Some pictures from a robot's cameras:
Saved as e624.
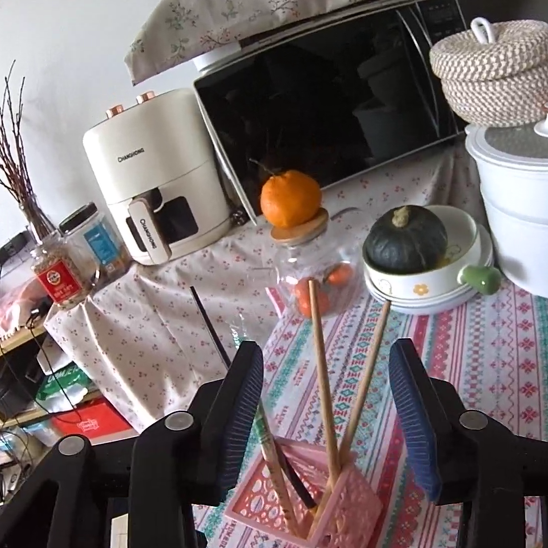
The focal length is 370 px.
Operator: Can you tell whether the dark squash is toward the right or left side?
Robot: Right
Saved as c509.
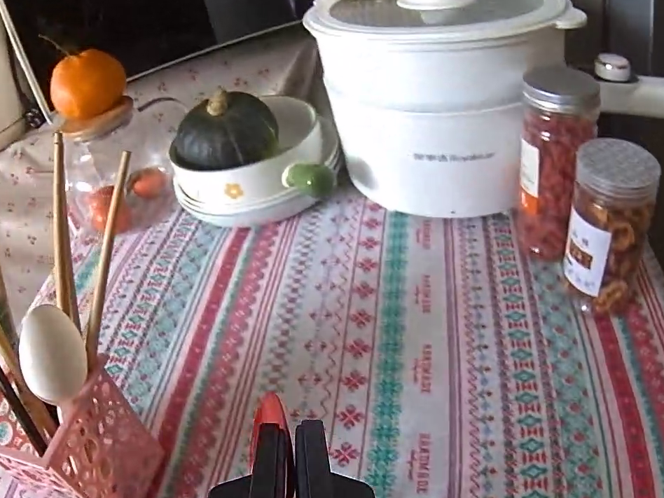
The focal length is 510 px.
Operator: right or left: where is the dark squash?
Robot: Left
